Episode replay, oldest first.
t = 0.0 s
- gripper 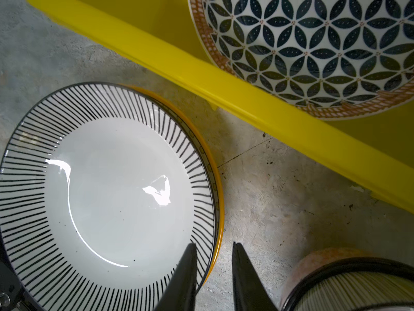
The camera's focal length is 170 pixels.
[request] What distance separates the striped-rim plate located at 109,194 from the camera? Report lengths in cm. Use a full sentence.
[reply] From the lens, the striped-rim plate located at 109,194 is about 18.4 centimeters away.
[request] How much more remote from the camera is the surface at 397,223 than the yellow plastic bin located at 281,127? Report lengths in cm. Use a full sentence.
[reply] The extra depth of the surface at 397,223 over the yellow plastic bin located at 281,127 is 7.7 centimeters.
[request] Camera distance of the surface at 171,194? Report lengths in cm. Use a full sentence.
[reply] In this image, the depth of the surface at 171,194 is roughly 17.0 centimeters.
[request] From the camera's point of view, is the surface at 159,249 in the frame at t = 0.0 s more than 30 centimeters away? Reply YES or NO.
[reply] NO
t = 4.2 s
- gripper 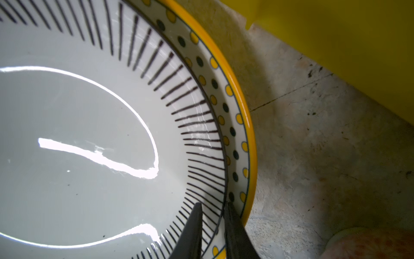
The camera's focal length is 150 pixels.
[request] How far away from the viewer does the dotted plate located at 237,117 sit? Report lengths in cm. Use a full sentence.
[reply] The depth of the dotted plate located at 237,117 is 7.9 centimeters.
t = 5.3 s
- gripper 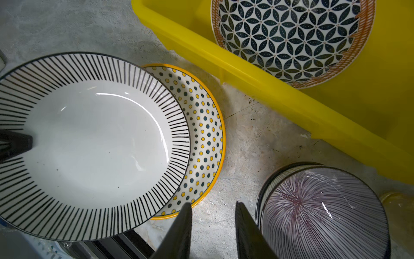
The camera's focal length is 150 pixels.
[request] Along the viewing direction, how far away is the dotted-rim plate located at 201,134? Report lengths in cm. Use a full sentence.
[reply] From the viewpoint of this photo, the dotted-rim plate located at 201,134 is 21.1 centimeters away.
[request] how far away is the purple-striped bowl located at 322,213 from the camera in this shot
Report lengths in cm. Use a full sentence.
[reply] The distance from the camera to the purple-striped bowl located at 322,213 is 17.3 centimeters.
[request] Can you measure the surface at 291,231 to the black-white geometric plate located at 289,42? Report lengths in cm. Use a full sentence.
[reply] The straight-line distance between the surface at 291,231 and the black-white geometric plate located at 289,42 is 23.6 centimeters.
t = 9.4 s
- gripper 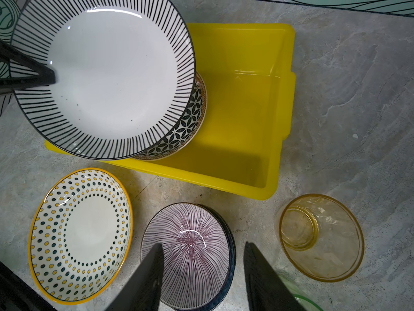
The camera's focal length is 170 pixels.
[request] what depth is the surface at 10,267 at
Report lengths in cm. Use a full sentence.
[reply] From where the picture was taken, the surface at 10,267 is about 34.1 centimeters away.
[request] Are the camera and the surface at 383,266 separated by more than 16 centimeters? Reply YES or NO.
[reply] YES
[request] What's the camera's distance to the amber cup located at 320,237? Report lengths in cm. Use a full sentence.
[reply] In camera coordinates, the amber cup located at 320,237 has a depth of 26.4 centimeters.
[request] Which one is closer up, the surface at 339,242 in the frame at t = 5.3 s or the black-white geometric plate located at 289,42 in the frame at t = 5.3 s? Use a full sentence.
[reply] Comparing the surface at 339,242 in the frame at t = 5.3 s with the black-white geometric plate located at 289,42 in the frame at t = 5.3 s, the nearer to the camera is the surface at 339,242 in the frame at t = 5.3 s.
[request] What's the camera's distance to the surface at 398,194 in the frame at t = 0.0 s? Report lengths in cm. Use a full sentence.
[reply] The surface at 398,194 in the frame at t = 0.0 s sits 6.5 centimeters from the camera.
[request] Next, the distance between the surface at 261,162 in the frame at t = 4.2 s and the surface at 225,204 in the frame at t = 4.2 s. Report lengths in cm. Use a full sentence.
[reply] The 3D distance between the surface at 261,162 in the frame at t = 4.2 s and the surface at 225,204 in the frame at t = 4.2 s comes to 4.3 centimeters.
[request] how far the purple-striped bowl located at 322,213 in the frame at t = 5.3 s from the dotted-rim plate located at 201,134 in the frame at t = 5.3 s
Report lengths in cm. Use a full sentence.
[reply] The distance from the purple-striped bowl located at 322,213 in the frame at t = 5.3 s to the dotted-rim plate located at 201,134 in the frame at t = 5.3 s is 17.3 centimeters.
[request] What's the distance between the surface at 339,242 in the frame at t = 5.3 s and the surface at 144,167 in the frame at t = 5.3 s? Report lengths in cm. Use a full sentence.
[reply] Going straight from the surface at 339,242 in the frame at t = 5.3 s to the surface at 144,167 in the frame at t = 5.3 s covers 24.9 centimeters.
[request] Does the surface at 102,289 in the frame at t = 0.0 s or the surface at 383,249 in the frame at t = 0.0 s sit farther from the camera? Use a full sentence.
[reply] From the camera's viewpoint, the farther of the surface at 102,289 in the frame at t = 0.0 s and the surface at 383,249 in the frame at t = 0.0 s is the surface at 102,289 in the frame at t = 0.0 s.
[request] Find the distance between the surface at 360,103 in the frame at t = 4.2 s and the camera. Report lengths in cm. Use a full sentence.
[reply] The estimated depth of the surface at 360,103 in the frame at t = 4.2 s from the camera is 9.9 centimeters.
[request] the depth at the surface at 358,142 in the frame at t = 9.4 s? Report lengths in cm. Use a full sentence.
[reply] The estimated depth of the surface at 358,142 in the frame at t = 9.4 s from the camera is 29.5 centimeters.
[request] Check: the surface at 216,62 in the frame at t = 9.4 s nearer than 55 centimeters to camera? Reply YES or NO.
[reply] YES
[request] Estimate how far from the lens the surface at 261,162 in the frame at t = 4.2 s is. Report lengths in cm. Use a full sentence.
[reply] Relative to the camera, the surface at 261,162 in the frame at t = 4.2 s sits at a depth of 11.7 centimeters.
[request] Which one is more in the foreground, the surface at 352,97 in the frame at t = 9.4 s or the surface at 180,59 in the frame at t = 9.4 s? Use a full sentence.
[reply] Of the surface at 180,59 in the frame at t = 9.4 s and the surface at 352,97 in the frame at t = 9.4 s, the one nearer the lens is the surface at 180,59 in the frame at t = 9.4 s.
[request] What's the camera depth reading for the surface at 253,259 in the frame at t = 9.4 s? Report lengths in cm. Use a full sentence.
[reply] Seen from the camera, the surface at 253,259 in the frame at t = 9.4 s lies at a depth of 8.1 centimeters.
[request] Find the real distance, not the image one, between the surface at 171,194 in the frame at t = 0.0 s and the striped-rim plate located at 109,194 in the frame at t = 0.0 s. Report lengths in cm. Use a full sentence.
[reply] As the crow flies, the surface at 171,194 in the frame at t = 0.0 s to the striped-rim plate located at 109,194 in the frame at t = 0.0 s is 6.7 centimeters.
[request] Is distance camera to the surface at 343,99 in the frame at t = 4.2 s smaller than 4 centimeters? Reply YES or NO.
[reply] NO
